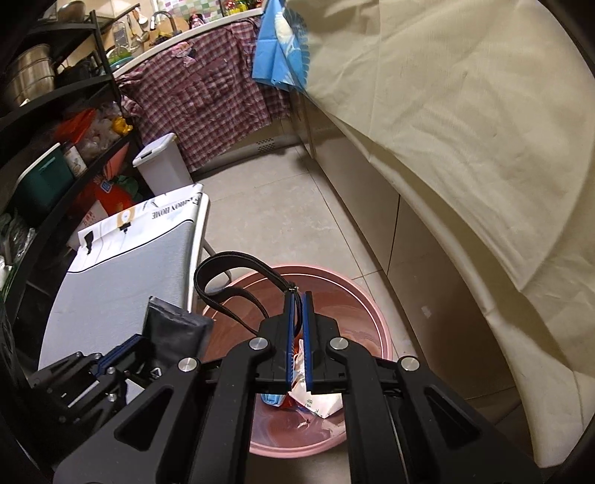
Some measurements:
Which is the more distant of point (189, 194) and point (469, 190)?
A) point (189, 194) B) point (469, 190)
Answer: A
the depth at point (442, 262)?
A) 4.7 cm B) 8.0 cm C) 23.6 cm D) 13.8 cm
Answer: C
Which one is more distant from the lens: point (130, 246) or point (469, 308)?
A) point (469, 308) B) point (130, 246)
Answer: B
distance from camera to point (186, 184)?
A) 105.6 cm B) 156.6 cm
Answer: A
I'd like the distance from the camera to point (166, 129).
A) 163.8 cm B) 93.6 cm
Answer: B
